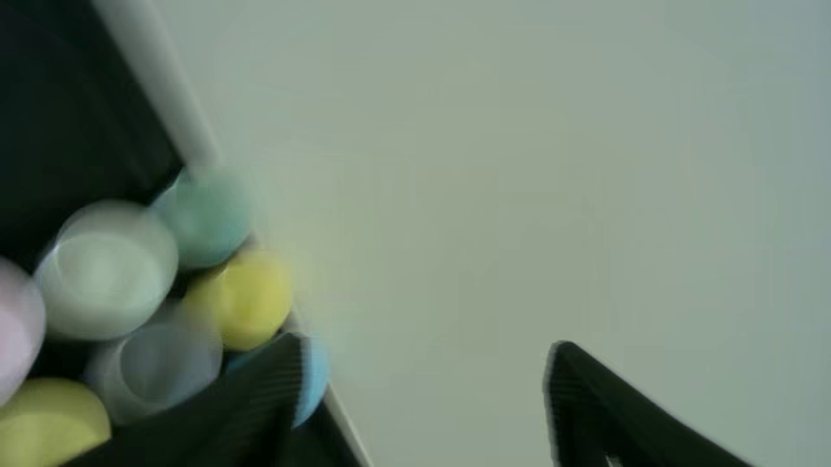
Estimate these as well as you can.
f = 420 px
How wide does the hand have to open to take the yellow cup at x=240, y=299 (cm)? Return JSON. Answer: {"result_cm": 8.0}
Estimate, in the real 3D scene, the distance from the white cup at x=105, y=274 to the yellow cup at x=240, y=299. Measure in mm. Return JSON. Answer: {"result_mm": 118}
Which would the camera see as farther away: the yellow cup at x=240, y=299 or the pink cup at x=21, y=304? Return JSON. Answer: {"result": "yellow cup"}
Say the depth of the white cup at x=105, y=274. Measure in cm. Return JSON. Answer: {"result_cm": 30.3}
